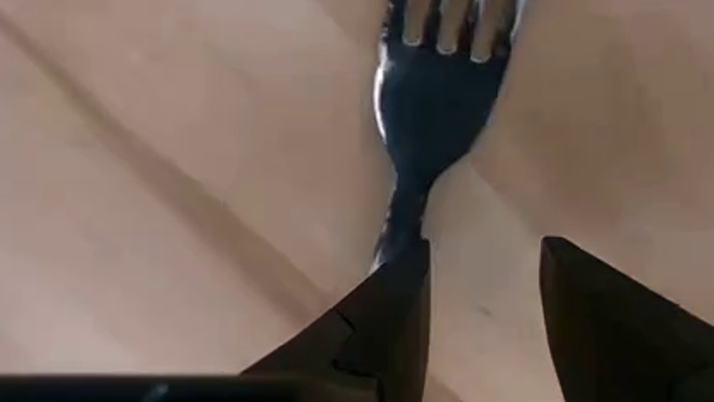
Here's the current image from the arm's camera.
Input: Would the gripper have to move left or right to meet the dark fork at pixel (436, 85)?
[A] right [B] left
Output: B
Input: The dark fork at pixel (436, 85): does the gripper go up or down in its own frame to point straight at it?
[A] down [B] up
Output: B
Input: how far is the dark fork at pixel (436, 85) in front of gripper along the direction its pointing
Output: 7mm.
